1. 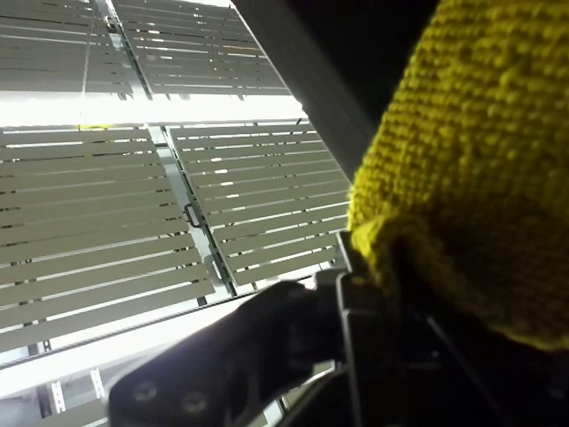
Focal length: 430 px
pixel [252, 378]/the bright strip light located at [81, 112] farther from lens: The bright strip light located at [81, 112]
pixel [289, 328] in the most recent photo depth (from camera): 0.11 metres
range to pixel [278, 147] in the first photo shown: 4.27 metres
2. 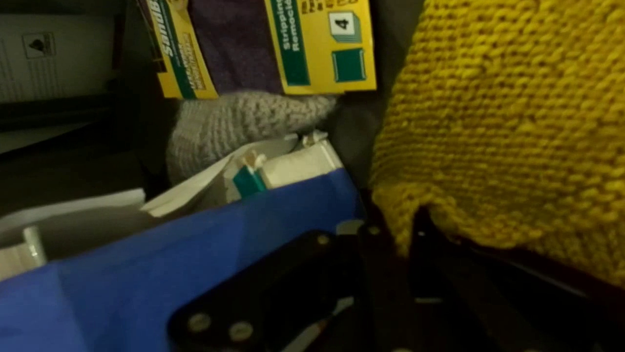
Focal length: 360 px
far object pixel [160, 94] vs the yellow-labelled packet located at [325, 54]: Pixel [160, 94]
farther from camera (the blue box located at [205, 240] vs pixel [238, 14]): Pixel [238, 14]
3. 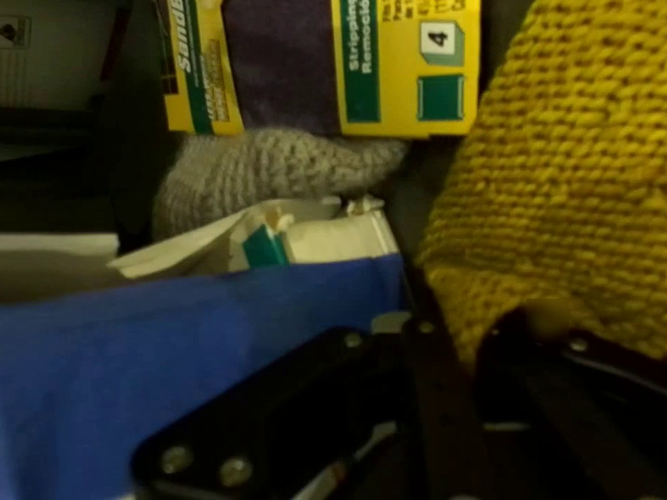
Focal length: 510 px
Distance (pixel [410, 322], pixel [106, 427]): 0.07 metres
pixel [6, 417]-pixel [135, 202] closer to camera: Pixel [6, 417]
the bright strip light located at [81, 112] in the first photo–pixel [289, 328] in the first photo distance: 3.80 metres
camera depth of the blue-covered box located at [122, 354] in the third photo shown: 0.12 metres
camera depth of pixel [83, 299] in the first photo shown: 2.82 metres
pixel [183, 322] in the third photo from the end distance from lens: 3.06 metres
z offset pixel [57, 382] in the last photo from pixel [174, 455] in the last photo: 0.03 metres
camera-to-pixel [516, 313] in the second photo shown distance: 0.08 metres
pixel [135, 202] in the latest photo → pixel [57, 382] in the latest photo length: 0.26 metres
